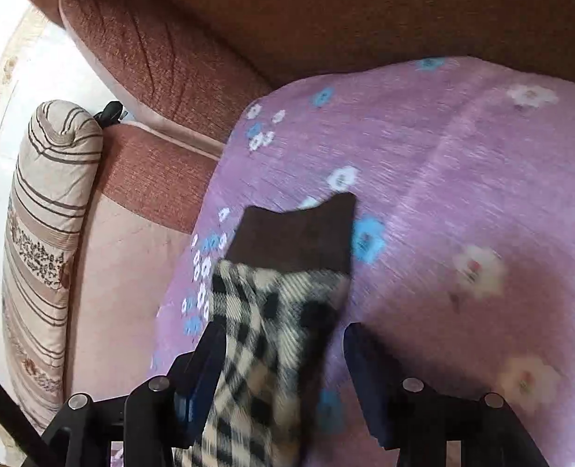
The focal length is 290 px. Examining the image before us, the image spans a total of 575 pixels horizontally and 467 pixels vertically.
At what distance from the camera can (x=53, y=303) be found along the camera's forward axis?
356 millimetres

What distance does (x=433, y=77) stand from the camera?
5.20 inches

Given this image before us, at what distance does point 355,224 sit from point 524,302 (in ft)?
0.291

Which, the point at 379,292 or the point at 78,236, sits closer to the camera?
the point at 379,292

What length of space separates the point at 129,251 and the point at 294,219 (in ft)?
1.100

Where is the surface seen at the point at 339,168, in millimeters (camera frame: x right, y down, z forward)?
(31, -39, 166)

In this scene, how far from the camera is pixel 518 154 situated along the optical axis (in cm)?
8.4

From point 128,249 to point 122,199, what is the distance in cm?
7.9

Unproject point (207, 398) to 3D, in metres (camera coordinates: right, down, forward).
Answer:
(-0.027, 0.055, 0.083)

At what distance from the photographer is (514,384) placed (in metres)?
0.061

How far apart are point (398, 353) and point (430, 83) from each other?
0.465ft

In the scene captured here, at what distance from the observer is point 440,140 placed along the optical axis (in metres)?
0.118

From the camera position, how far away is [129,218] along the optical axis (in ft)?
1.285

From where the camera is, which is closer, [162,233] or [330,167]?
[330,167]

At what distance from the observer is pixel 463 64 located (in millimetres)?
117

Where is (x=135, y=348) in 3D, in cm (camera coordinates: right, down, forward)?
(-27.1, 20.1, 43.0)

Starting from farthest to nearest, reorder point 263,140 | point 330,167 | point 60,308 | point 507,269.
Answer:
point 60,308 > point 263,140 > point 330,167 > point 507,269

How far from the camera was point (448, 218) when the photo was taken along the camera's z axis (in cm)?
10.2

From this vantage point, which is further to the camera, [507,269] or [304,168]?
[304,168]

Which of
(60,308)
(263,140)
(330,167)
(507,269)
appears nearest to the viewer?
(507,269)

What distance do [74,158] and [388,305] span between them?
1.472ft

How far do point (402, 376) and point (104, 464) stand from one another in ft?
0.318

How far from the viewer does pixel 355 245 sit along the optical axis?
0.137 metres
